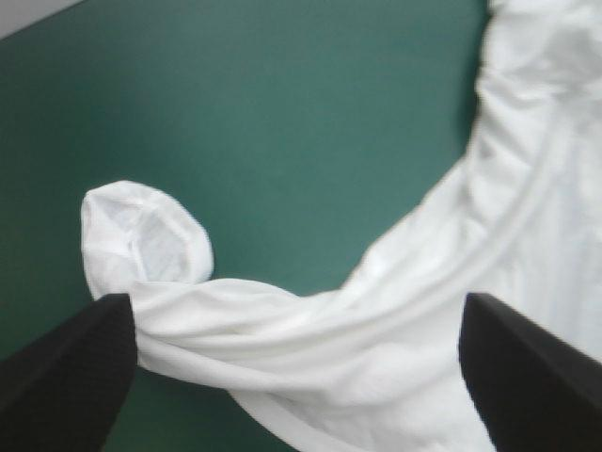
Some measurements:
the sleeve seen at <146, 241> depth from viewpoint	35.3 cm.
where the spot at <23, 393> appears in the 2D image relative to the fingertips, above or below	Below.
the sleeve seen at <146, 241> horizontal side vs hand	Left.
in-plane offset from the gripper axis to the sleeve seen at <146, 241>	Left by 11.4 cm, then down by 8.0 cm.
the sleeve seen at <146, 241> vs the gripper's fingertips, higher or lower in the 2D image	Higher.
